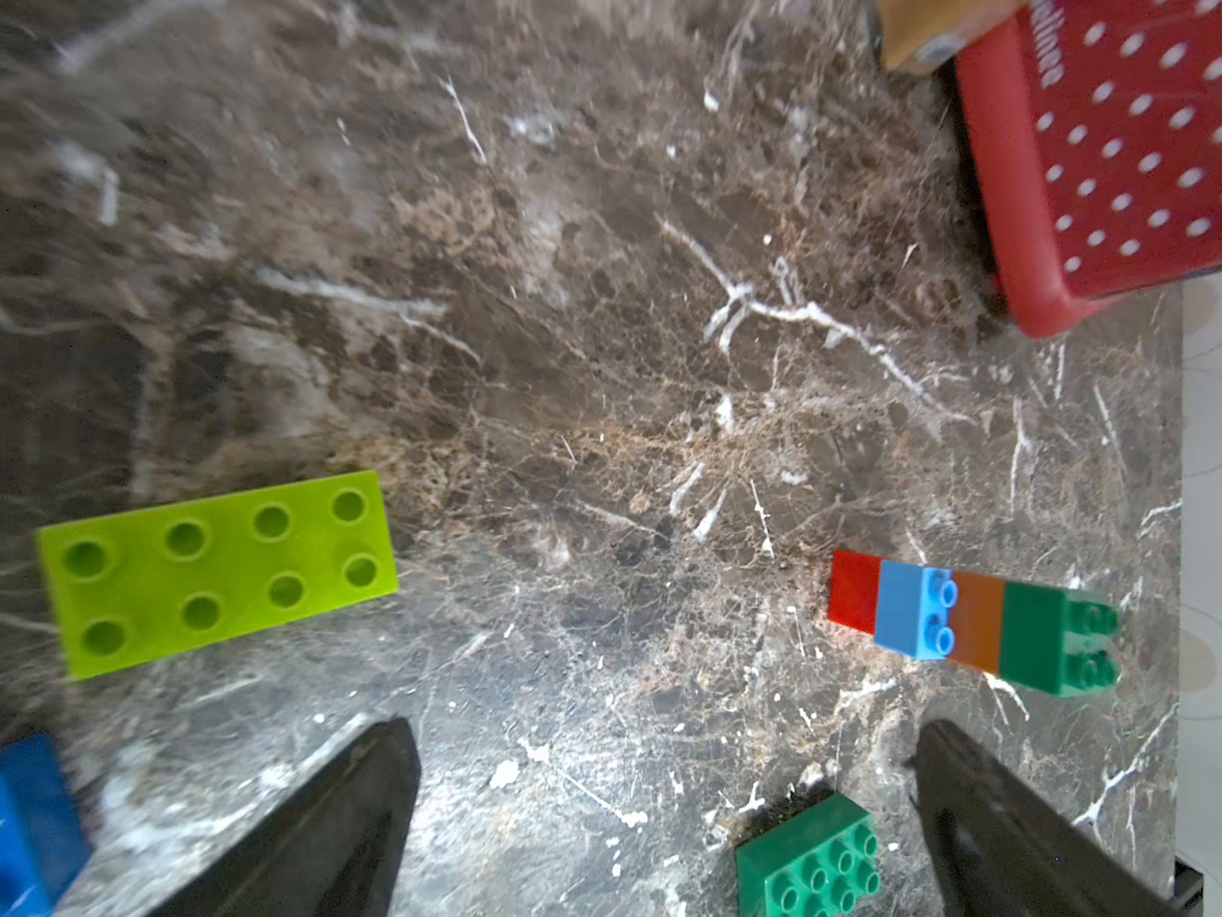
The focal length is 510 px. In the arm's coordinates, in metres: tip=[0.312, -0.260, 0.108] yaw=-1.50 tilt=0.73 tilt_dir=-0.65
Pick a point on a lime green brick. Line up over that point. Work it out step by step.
Lime green brick: at (218, 570)
Where the gripper would land: (521, 631)
Offset right in the image ≈ -0.077 m
Offset up in the image ≈ 0.029 m
Image right, in the arm's axes = (cos(yaw), sin(yaw)) = (cos(-1.50), sin(-1.50)) = (0.071, -0.997)
Image up, in the arm's axes = (-sin(yaw), cos(yaw)) = (0.997, 0.071)
Move = offset right × image right + offset up × image up = -0.077 × (0.071, -0.997) + 0.029 × (0.997, 0.071) = (0.023, 0.079) m
Target = tip + move = (0.312, -0.260) + (0.023, 0.079) = (0.335, -0.181) m
Distance to move = √(0.023² + 0.079²) = 0.082 m
Lined up before the move (within 0.02 m)? 0.082 ≥ 0.02, so no
